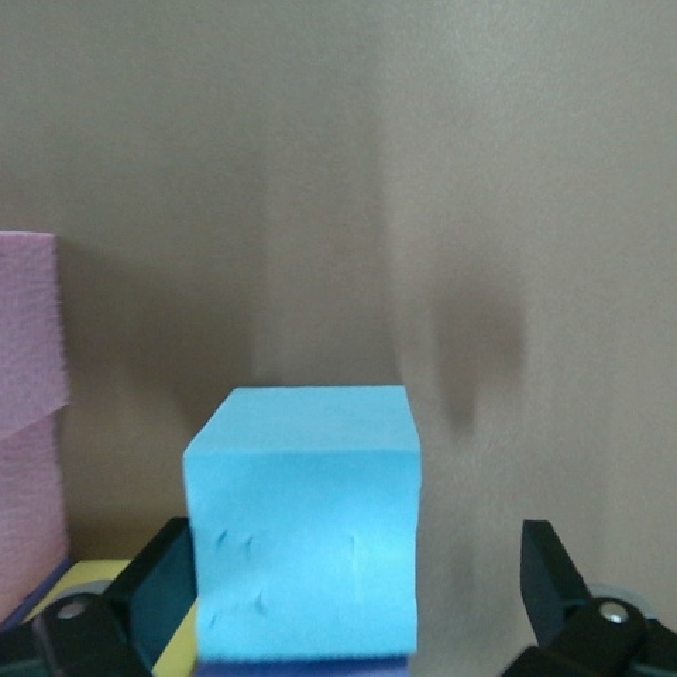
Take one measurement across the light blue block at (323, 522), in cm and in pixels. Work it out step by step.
Physical span ≈ 5.6 cm
Endpoints: (192, 525), (416, 521)
Apparent span = √((416 - 192)² + (525 - 521)²) = 224 px
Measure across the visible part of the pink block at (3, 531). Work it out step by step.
Physical span ≈ 5.7 cm
Endpoints: (3, 440), (3, 618)
Apparent span = 618 - 440 = 178 px
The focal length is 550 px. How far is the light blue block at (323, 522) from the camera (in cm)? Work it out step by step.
Distance = focal length × physical span / apparent span = 550 × 5.6 / 224 = 13.8 cm
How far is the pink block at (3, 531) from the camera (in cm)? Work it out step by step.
Distance = focal length × physical span / apparent span = 550 × 5.7 / 178 = 17.6 cm
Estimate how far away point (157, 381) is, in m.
0.191
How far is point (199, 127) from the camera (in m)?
0.175
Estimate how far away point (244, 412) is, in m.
0.163
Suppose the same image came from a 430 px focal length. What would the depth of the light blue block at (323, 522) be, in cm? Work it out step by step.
Distance = focal length × physical span / apparent span = 430 × 5.6 / 224 = 10.8 cm
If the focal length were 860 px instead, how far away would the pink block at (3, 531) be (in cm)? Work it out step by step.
Distance = focal length × physical span / apparent span = 860 × 5.7 / 178 = 27.5 cm
